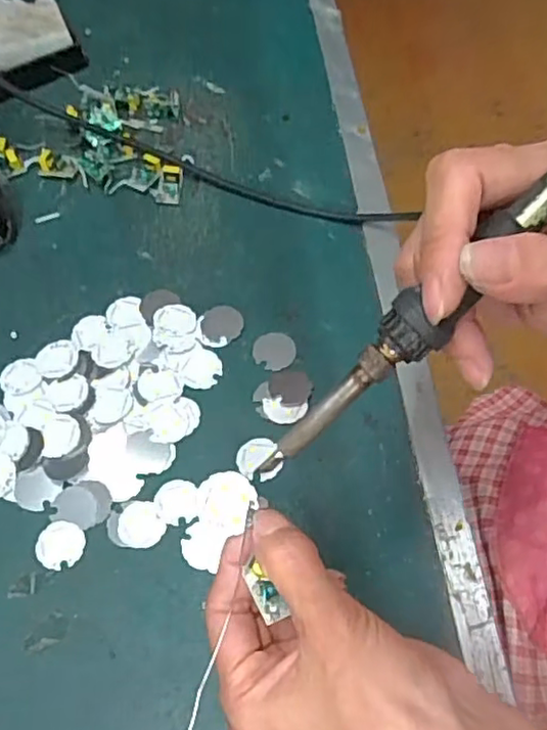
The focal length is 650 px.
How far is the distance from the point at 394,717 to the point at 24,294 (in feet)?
1.065

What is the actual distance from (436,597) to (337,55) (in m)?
0.392

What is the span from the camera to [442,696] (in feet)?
0.646

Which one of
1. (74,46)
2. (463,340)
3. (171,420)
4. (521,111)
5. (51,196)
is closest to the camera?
(463,340)

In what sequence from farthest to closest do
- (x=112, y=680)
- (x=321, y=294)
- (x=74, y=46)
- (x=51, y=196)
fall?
(x=74, y=46) → (x=51, y=196) → (x=321, y=294) → (x=112, y=680)

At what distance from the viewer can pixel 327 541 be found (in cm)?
32.5

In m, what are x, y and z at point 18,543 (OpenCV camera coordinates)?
(-0.131, 0.093, 0.336)

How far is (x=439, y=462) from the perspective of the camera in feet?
1.124

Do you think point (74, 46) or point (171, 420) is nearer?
point (171, 420)

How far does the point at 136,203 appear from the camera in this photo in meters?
0.443

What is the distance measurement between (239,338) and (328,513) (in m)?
0.119

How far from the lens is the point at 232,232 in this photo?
0.431 metres

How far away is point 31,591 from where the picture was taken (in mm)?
322

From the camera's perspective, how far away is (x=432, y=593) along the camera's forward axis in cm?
30.9

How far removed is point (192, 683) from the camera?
29.5 centimetres

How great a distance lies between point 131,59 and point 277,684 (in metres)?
0.449

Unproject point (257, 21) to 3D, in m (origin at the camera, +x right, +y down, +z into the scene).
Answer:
(-0.010, -0.252, 0.529)

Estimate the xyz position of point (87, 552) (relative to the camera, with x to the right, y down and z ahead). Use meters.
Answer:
(-0.094, 0.097, 0.329)

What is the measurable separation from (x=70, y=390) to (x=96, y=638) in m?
0.137

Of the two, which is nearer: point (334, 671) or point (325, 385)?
point (334, 671)

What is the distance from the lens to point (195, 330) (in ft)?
1.290

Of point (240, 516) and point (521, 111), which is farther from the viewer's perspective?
point (521, 111)

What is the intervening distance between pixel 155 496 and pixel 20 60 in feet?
1.064
